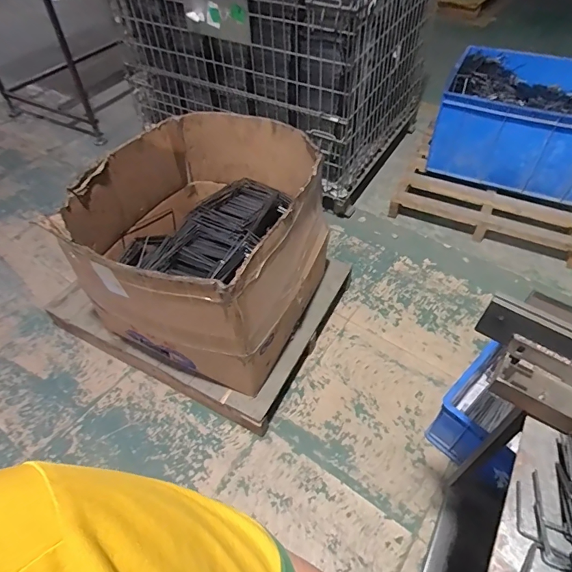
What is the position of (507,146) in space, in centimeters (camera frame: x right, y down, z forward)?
(91.9, -57.8, 169.6)

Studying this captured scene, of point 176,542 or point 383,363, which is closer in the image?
point 176,542

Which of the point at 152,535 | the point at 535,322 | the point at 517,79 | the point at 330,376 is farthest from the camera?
the point at 517,79

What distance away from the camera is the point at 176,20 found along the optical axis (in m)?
1.642

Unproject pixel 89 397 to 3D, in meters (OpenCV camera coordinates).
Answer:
(-0.639, 0.365, 1.332)

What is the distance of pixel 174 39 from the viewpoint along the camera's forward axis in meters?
1.732

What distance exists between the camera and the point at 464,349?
1434mm

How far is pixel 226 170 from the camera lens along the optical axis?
1.518m

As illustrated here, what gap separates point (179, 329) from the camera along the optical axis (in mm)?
1027

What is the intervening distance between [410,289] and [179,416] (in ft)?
3.198

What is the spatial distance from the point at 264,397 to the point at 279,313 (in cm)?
28.2

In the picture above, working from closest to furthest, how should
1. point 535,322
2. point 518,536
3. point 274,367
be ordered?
point 518,536, point 535,322, point 274,367

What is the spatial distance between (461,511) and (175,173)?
133.7 cm

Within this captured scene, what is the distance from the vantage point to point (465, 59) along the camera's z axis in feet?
6.146

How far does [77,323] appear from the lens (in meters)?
1.428

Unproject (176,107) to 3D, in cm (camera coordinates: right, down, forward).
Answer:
(-53.3, -86.9, 198.2)

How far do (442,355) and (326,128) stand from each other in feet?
3.158

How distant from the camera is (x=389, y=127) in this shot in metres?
2.075

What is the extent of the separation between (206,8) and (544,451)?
5.700 feet

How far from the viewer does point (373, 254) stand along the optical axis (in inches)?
69.13

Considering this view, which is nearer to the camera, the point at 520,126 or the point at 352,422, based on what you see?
the point at 352,422

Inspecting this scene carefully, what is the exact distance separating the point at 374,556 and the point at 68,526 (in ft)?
3.573

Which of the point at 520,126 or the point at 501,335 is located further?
the point at 520,126
